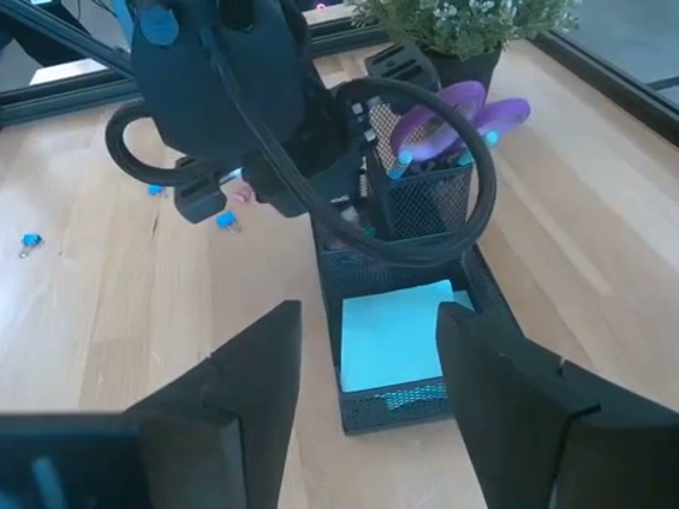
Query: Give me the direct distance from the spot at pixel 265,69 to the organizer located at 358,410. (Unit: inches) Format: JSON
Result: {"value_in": 7}
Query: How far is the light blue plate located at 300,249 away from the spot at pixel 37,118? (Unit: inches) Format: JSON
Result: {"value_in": null}
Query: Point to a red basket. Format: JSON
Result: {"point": null}
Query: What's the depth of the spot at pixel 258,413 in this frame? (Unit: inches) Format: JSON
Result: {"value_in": 3}
